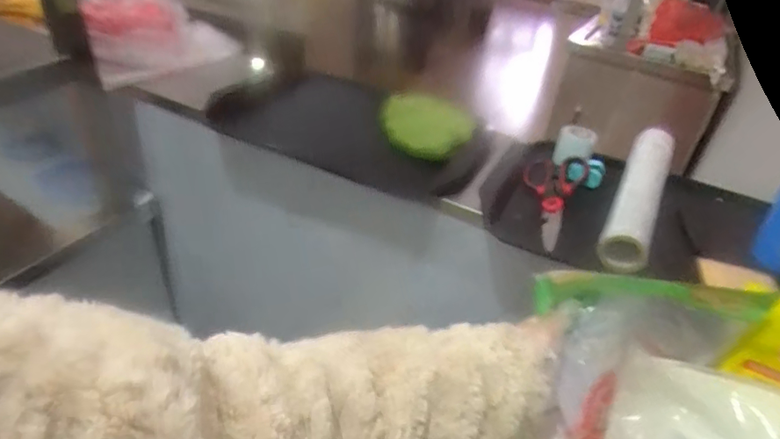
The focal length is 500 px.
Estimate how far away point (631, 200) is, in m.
0.630
